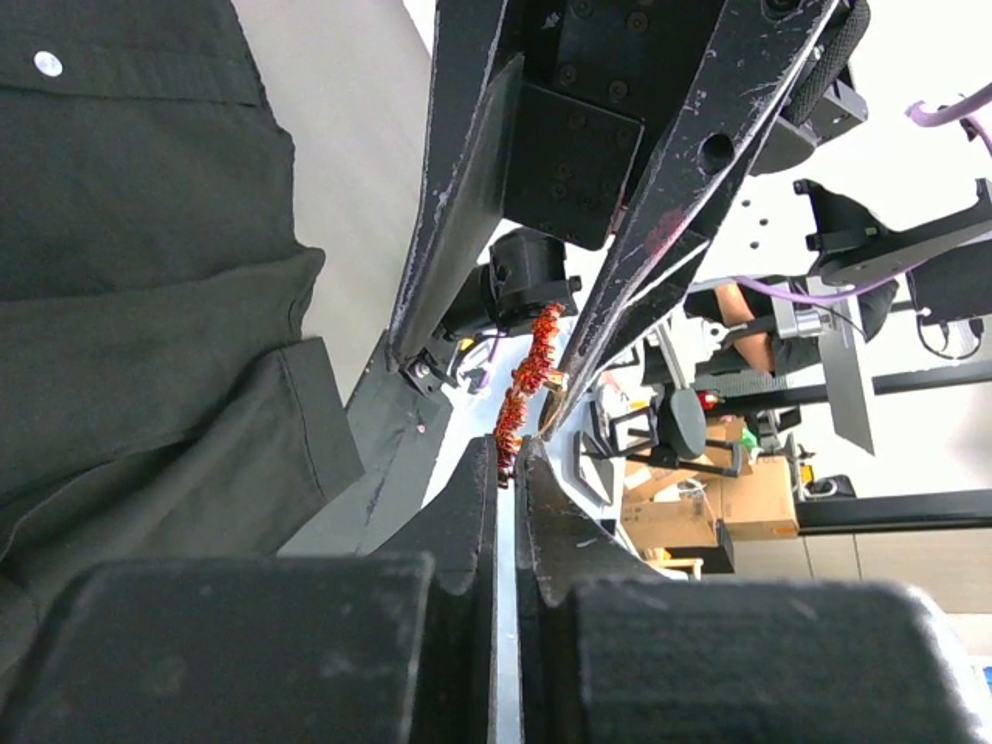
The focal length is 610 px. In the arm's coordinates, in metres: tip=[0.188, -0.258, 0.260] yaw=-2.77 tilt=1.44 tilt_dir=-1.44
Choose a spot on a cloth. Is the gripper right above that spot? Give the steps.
Cloth: at (177, 427)
Where the gripper would land: (34, 530)
Gap right in the image ≈ 0.056 m
Gap up in the image ≈ 0.065 m
Image right, in the arm's axes = (cos(yaw), sin(yaw)) = (cos(-2.77), sin(-2.77)) = (-0.932, -0.363)
Image up, in the arm's axes = (-sin(yaw), cos(yaw)) = (0.363, -0.932)
Move = gap right × image right + gap up × image up = 0.056 × (-0.932, -0.363) + 0.065 × (0.363, -0.932) = (-0.029, -0.081) m
New position = tip + move = (0.188, -0.258) + (-0.029, -0.081) = (0.159, -0.339) m
Distance to move = √((-0.029)² + (-0.081)²) = 0.086 m
Lined up (within 0.02 m)? 0.086 ≥ 0.02, so no
